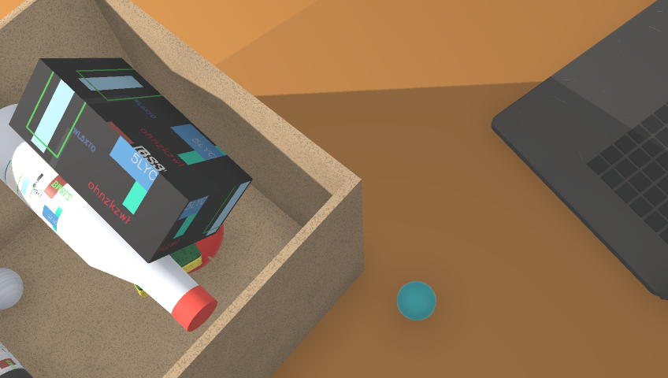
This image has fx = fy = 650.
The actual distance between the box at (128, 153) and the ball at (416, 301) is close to 28.5cm.
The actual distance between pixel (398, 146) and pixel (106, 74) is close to 31.0cm.
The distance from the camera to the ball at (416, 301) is 58.3cm.
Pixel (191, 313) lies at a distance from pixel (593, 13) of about 56.2cm.
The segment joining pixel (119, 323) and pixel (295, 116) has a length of 27.7cm.
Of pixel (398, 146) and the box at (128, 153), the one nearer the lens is the box at (128, 153).
